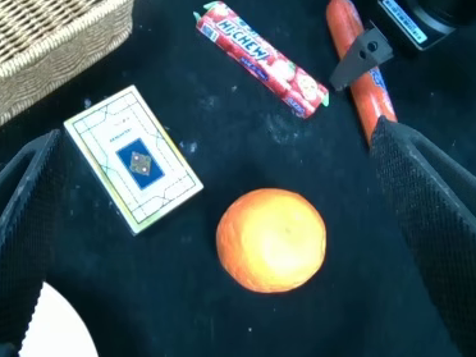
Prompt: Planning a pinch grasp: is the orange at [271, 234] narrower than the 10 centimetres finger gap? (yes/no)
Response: yes

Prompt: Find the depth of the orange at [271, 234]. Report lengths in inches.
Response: 10.0 inches

